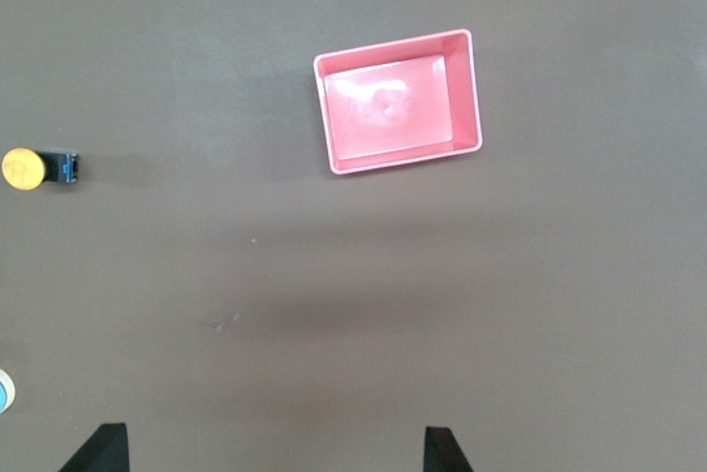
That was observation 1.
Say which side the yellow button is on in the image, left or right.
Left.
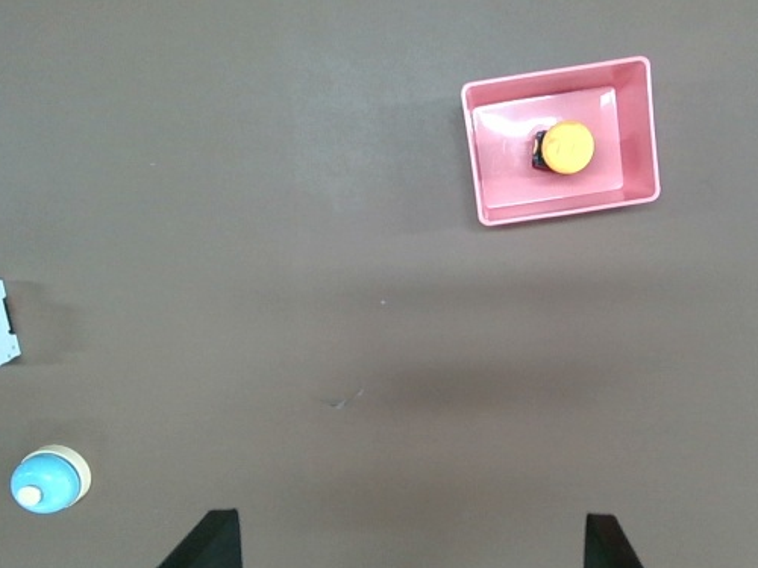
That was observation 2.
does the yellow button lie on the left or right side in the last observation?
Right.
